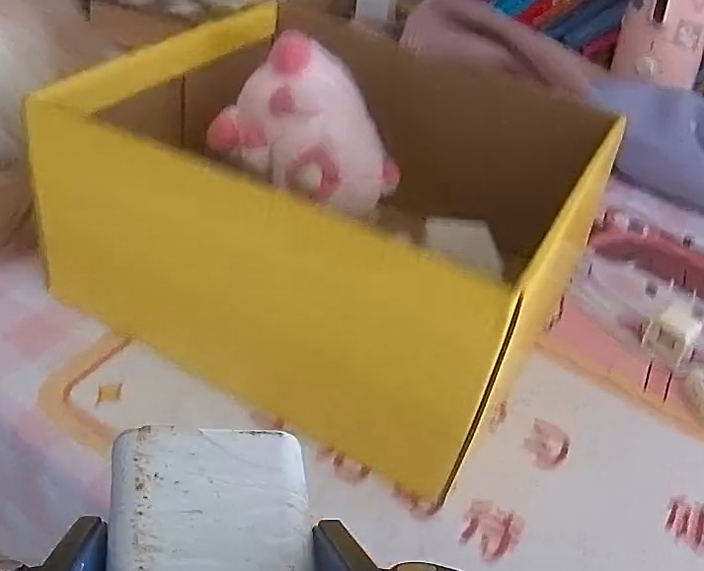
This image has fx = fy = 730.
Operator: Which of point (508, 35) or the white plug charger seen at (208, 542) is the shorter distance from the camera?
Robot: white plug charger seen at (208, 542)
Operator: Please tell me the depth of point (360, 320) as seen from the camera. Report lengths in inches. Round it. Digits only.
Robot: 11
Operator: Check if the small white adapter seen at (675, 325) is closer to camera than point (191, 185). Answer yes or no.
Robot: no
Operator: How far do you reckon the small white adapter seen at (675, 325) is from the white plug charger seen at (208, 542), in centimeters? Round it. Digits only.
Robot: 36
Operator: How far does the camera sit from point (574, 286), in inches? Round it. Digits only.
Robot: 18
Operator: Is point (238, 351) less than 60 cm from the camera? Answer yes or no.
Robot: yes
